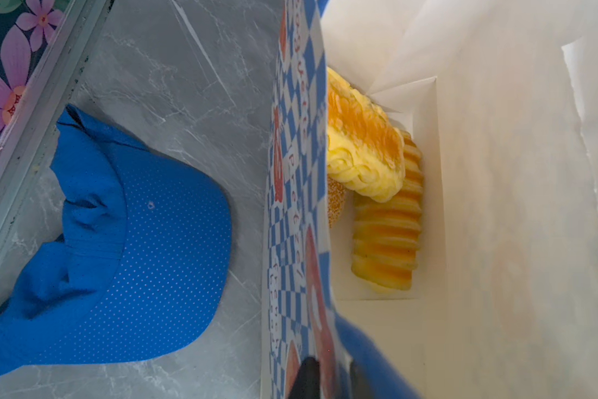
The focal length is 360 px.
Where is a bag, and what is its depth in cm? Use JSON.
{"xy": [501, 0], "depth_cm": 19.1}
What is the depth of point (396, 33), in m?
0.239
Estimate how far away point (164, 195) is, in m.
0.320
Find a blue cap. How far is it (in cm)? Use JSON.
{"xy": [117, 293], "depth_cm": 29.1}
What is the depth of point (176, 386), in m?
0.308
